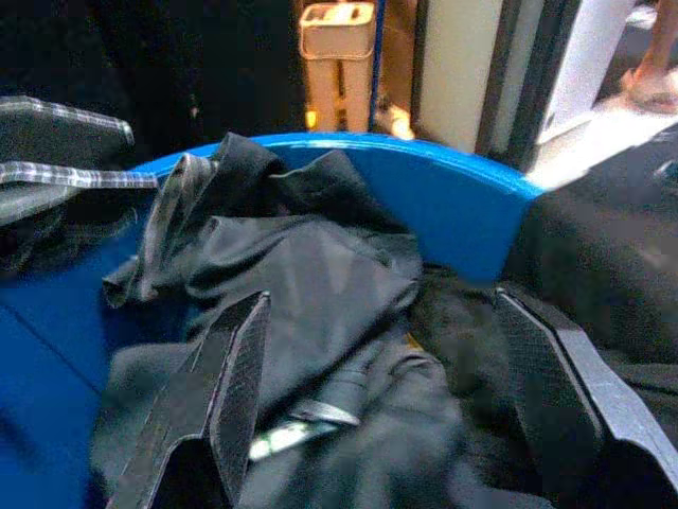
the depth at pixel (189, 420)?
Pixel (189, 420) lies at roughly 6.9 centimeters from the camera.
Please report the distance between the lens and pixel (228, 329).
Pixel (228, 329) sits 8.9 centimeters from the camera.
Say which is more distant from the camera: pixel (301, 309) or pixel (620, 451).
Ranking pixel (301, 309) and pixel (620, 451) by depth, the farther comes out as pixel (301, 309).
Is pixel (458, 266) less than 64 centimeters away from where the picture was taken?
yes
